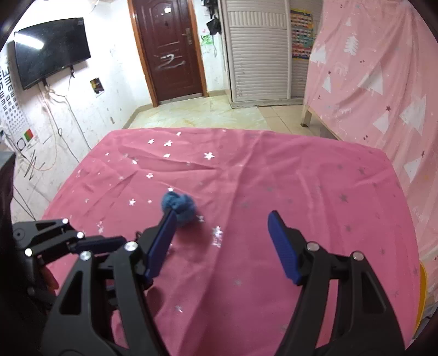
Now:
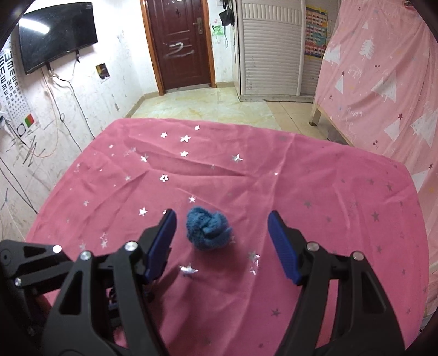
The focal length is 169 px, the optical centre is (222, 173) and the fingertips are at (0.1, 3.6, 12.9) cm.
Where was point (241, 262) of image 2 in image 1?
[206, 236]
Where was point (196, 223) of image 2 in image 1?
[167, 201]
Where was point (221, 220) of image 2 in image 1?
[186, 199]
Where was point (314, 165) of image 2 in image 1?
[279, 155]
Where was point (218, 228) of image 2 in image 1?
[183, 205]
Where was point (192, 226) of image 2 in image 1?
[164, 205]
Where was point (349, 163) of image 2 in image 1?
[316, 151]
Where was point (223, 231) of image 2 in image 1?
[188, 208]
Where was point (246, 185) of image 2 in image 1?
[215, 176]
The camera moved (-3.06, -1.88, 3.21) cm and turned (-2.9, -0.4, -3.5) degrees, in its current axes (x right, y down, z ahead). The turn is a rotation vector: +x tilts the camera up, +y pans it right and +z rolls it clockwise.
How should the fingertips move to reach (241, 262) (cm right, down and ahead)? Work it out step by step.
Match in image 1: (206, 236)
Lens distortion: too large to triangulate
Depth: about 11.7 cm
Right of the camera: about 1.5 cm
Down from the camera: about 6.9 cm
Offset = (right, down, depth) - fingertips = (1.5, 6.9, 11.7) - (0.1, 3.6, 12.9) = (1.4, 3.3, -1.2) cm
If I closed now, would that point be between the fingertips? no
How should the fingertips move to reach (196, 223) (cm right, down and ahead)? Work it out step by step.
Match in image 1: (167, 201)
Lens distortion: small
With the camera's turn undone = (167, 201) rotated by (2.9, 0.4, 3.5) degrees = (167, 189)
Shift in y = 189 - 223 = -34 px
Pixels from centre = 189 - 173 = 16 px
Depth = (focal length * move down - pixels from centre * move ahead) / shift = (169 * (-1.88) - 16 * 3.21) / (-34) = (-317.72 - 51.36) / (-34) = -369.08 / (-34) = 10.9 cm
Right of the camera: about -1.7 cm
Down from the camera: about 3.4 cm
Offset = (right, down, depth) - fingertips = (-1.7, 3.4, 10.9) - (0.1, 3.6, 12.9) = (-1.8, -0.2, -2.0) cm
If I closed now, would that point be between the fingertips? yes
